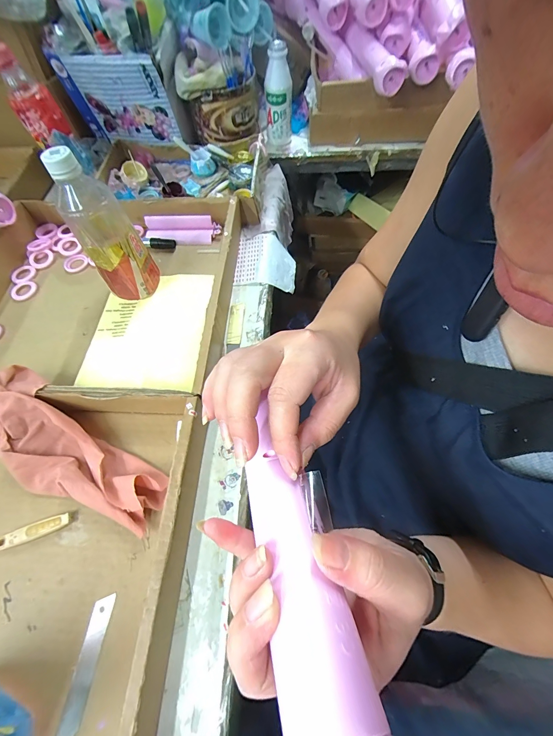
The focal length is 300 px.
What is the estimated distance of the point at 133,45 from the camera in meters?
0.466

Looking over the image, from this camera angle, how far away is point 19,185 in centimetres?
50.6

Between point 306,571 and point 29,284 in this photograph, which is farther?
point 29,284

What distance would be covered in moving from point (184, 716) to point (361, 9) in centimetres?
95.0

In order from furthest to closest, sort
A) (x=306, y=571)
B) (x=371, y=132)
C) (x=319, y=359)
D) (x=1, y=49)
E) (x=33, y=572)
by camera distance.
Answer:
1. (x=371, y=132)
2. (x=1, y=49)
3. (x=33, y=572)
4. (x=319, y=359)
5. (x=306, y=571)

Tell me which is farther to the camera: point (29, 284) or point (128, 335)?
point (29, 284)

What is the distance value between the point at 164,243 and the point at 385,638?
545 millimetres

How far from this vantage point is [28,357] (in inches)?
16.31

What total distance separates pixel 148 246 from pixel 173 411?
0.297 m

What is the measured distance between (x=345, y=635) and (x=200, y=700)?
9.38 inches

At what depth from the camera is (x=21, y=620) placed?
28.3 cm

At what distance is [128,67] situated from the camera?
19.16 inches

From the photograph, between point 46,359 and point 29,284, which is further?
point 29,284

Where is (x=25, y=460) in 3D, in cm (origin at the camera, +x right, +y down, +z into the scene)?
(-27.4, 10.1, 33.2)

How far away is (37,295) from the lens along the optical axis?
1.552 ft

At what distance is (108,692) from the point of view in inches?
10.08

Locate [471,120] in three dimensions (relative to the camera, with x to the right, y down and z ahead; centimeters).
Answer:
(12.2, -15.6, 19.1)

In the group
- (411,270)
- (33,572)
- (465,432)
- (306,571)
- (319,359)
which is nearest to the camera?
(306,571)

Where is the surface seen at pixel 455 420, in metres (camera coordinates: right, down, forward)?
(0.137, 0.040, 0.234)

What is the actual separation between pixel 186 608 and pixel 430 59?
834mm

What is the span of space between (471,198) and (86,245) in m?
0.398

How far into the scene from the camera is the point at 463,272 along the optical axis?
0.212 m

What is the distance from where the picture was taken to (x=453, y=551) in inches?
9.34
